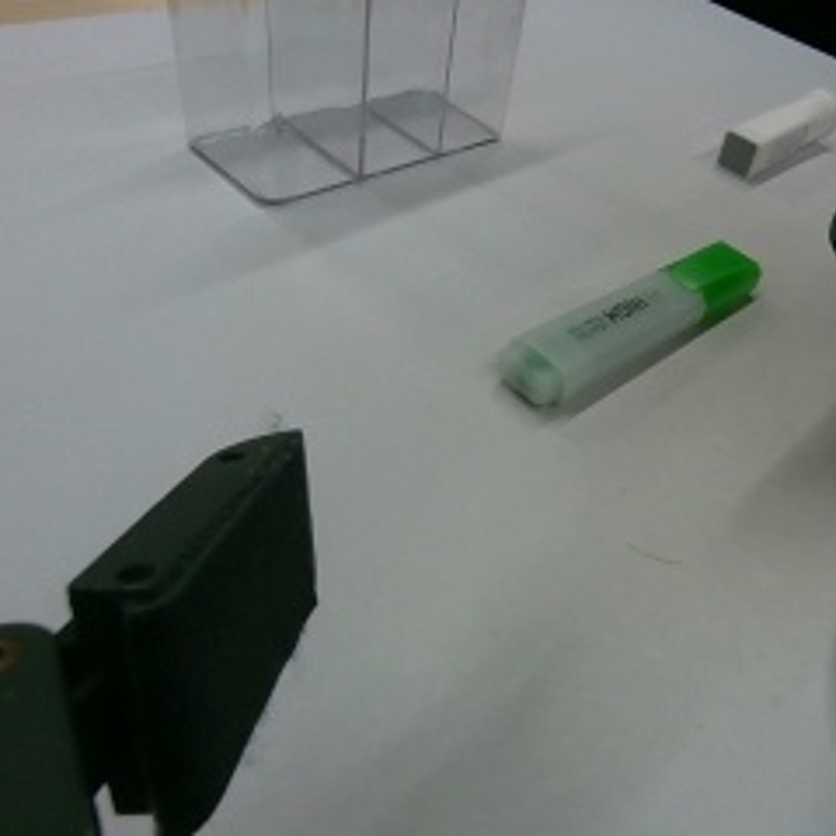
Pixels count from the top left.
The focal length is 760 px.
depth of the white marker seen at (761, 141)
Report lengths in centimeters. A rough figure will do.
Maybe 36 centimetres.
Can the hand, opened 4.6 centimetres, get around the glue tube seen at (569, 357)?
yes
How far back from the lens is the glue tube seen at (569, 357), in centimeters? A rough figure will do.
23 centimetres or so.
